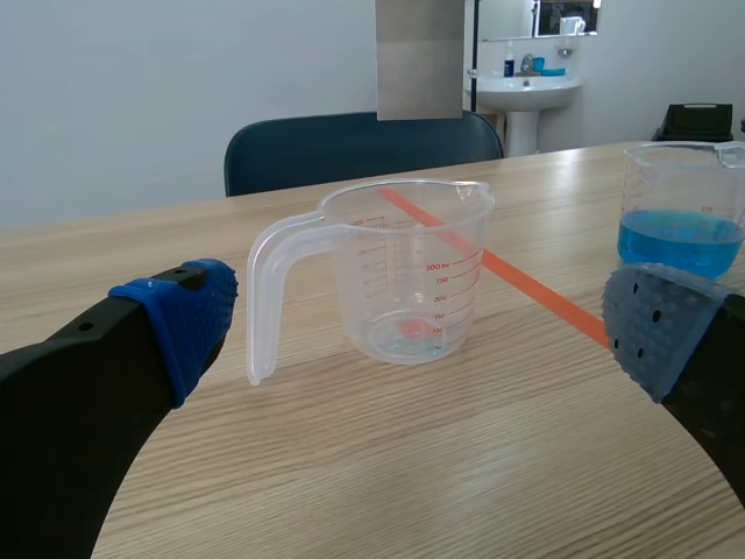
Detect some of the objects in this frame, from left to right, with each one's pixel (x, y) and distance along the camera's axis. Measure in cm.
1. dark blue chair: [274, 155]; 67.5 cm
2. clear plastic measuring cup: [408, 253]; 21.1 cm
3. dark blue bottle: [509, 64]; 238.3 cm
4. white sink: [523, 99]; 218.8 cm
5. metal faucet: [526, 66]; 236.5 cm
6. clear plastic measuring cup: [683, 203]; 29.8 cm

